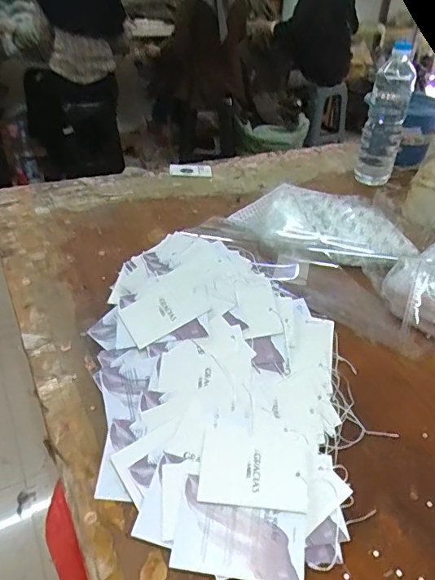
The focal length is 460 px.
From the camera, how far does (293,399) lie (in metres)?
0.456

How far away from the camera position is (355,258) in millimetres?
695

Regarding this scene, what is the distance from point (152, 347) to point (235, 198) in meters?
0.519

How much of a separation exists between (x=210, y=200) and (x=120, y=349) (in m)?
0.491

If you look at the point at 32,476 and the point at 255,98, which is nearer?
the point at 32,476

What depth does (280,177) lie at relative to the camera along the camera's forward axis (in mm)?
1009

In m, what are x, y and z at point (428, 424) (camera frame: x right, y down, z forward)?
(0.218, 0.138, 0.479)

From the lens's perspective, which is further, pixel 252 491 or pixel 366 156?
pixel 366 156

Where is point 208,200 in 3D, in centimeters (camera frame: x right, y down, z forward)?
(-1.8, -17.5, 91.1)

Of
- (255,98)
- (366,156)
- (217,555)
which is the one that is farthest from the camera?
(255,98)

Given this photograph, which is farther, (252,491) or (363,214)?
(363,214)

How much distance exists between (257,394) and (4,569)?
902 mm

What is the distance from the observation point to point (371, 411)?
48.2 cm

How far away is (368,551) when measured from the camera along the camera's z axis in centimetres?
36.8

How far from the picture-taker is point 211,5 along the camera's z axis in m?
2.196

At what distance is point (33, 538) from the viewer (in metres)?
1.058

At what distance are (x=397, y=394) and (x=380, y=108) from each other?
0.616m

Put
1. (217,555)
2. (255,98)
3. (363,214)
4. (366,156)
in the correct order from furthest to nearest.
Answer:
1. (255,98)
2. (366,156)
3. (363,214)
4. (217,555)

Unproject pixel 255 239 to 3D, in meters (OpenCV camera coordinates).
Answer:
(0.063, -0.084, 0.767)

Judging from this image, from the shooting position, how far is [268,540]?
362 millimetres

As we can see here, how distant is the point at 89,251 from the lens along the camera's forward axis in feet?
2.334

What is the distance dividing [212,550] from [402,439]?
0.221m

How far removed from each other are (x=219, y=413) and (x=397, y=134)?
28.90 inches
